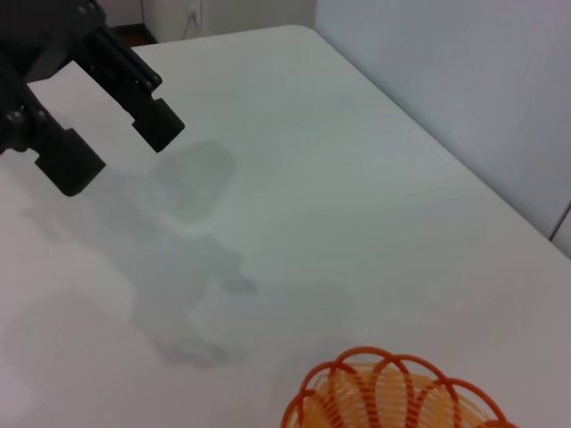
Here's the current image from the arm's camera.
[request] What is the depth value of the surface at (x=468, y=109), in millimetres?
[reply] 521 millimetres.
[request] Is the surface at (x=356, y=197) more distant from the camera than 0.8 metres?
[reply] No.
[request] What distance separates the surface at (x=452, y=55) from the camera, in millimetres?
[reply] 521 millimetres.
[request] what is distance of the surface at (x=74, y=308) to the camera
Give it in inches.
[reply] 14.7 inches.
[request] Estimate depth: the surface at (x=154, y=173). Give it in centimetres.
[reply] 48.3 centimetres.
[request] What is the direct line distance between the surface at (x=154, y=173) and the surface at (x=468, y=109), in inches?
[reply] 11.9 inches.
